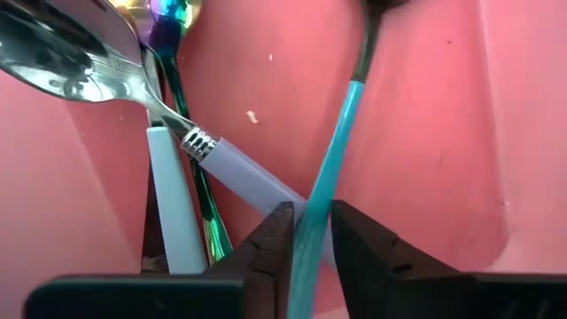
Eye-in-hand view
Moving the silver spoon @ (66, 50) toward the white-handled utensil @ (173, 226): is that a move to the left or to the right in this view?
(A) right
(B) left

A

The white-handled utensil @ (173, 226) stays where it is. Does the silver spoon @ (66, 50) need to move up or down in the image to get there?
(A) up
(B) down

B

